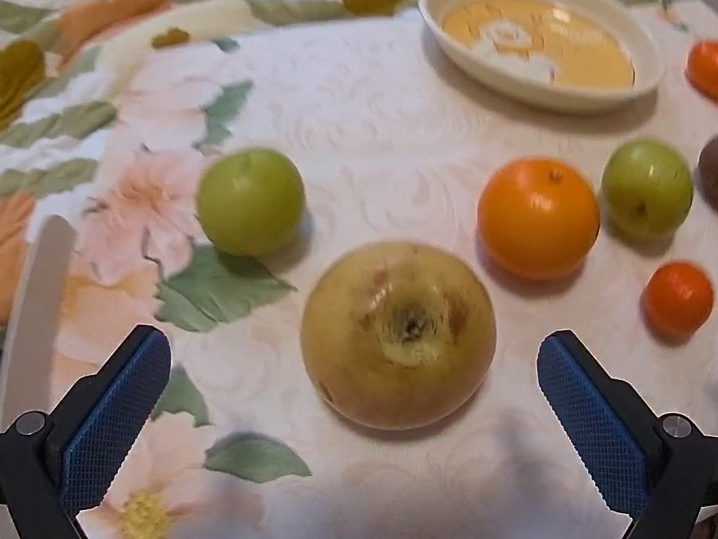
Question: In this image, is the big yellow-brown russet apple at (400, 327) narrower than 0.04 m? Answer yes or no.
Answer: no

Question: Measure how far the large orange at (538, 214) and the striped flowered quilt at (48, 37) are from each other.
Answer: It's about 0.911 m.

Question: Give me the range from the camera to the big yellow-brown russet apple at (400, 327).
Answer: Estimated at 0.134 m.

Question: which one closer to camera, the large orange at (538, 214) or the striped flowered quilt at (48, 37)?
Answer: The large orange, I think.

